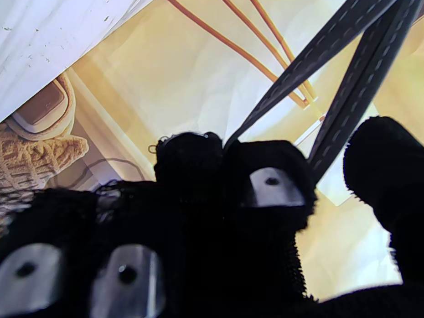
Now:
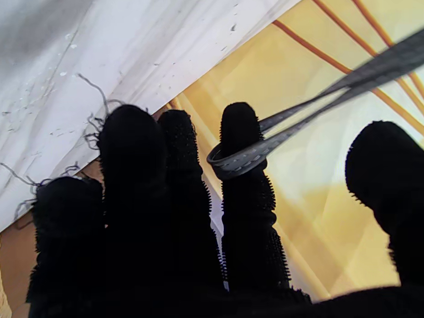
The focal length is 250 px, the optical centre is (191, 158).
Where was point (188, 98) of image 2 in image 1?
[76, 73]
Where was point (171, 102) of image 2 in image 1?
[59, 78]
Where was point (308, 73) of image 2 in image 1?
[197, 45]
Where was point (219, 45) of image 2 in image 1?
[97, 14]
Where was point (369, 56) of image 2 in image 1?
[250, 30]
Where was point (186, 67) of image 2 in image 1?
[59, 36]
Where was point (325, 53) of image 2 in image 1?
[211, 27]
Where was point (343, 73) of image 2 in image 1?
[228, 47]
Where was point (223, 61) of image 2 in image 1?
[112, 33]
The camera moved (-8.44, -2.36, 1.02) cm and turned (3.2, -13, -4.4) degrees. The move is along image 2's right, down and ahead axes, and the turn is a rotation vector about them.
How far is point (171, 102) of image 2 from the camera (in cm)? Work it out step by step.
Match in image 1: (59, 78)
Lens distortion: small
With the camera's turn undone = (59, 78) rotated by (-3.2, 13, 4.4) degrees = (131, 92)
Parallax in x = 131 - 171 = -40 px
Pixels from centre = 131 - 191 = -60 px
Depth = (focal length * move right - pixels from centre * move ahead) / parallax = (250 * (-8.44) - (-60) * 1.02) / (-40) = (-2110 - (-61.2)) / (-40) = -2048.8 / (-40) = 51.2 cm
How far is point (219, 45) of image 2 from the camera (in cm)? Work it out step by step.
Match in image 1: (97, 14)
Lens distortion: small
With the camera's turn undone = (97, 14) rotated by (-3.2, 13, 4.4) degrees = (169, 35)
Parallax in x = 169 - 219 = -50 px
Pixels from centre = 169 - 191 = -22 px
Depth = (focal length * move right - pixels from centre * move ahead) / parallax = (250 * (-8.44) - (-22) * 1.02) / (-50) = (-2110 - (-22.44)) / (-50) = -2087.56 / (-50) = 41.8 cm
